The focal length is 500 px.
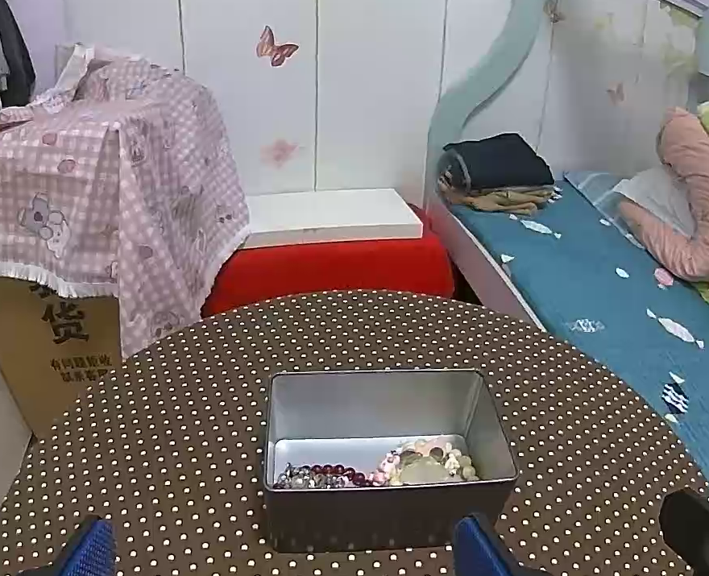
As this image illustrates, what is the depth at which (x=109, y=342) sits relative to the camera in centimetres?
98.6

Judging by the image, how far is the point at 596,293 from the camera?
45.71 inches

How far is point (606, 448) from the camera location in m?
0.367

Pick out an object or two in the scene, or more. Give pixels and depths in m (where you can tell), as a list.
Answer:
- dark red bead bracelet (327,471)
- white board (333,215): 1.531 m
- cloth-covered cardboard box (60,204): 0.779 m
- blue cover (690,350): 1.000 m
- grey metal tin (288,412): 0.337 m

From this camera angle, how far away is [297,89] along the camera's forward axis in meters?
1.521

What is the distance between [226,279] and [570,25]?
1.497 meters

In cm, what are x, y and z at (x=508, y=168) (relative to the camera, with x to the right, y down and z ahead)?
(48.8, -38.9, 150.0)

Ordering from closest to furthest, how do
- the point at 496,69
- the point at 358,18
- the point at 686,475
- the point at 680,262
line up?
the point at 686,475 → the point at 680,262 → the point at 358,18 → the point at 496,69

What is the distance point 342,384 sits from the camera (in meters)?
0.328

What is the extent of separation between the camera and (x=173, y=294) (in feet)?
2.988

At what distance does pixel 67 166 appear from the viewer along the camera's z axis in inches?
29.66

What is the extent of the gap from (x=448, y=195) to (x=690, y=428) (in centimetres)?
103.6

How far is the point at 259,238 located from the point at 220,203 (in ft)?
0.506

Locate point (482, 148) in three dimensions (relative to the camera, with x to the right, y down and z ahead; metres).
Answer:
(0.416, -0.461, 1.544)

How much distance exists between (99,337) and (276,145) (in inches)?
35.59

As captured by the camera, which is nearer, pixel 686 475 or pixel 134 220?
pixel 686 475

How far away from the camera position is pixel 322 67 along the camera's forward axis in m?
1.496

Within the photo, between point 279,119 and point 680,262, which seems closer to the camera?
point 680,262
